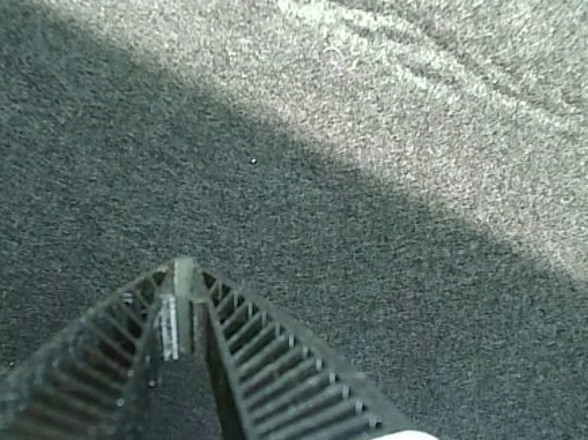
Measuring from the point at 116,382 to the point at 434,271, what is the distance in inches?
4.74

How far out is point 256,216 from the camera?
7.15 inches

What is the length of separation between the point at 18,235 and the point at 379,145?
0.109m

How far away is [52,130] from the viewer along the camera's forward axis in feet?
0.551

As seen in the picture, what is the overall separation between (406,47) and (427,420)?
0.117m

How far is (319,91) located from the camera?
0.570ft

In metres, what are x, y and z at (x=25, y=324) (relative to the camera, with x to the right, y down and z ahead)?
(-0.081, 0.032, 0.183)

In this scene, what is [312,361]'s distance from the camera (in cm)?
10.1

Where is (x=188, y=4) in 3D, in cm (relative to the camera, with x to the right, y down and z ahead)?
(-2.9, -5.9, 16.3)

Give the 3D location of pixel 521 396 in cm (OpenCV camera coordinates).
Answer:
(7.2, 5.6, 20.5)

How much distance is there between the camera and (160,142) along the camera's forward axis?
0.565 feet

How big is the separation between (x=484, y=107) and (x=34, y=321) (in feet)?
0.484

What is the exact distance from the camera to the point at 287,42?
169 mm

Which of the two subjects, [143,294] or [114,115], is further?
[114,115]

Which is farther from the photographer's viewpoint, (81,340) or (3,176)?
(3,176)

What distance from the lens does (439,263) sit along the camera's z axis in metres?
0.191

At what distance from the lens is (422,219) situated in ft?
0.613

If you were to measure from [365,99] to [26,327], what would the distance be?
122 millimetres

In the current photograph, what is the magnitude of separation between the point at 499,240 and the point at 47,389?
0.467 ft

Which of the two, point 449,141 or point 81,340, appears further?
point 449,141

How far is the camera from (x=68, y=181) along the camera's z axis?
172 millimetres
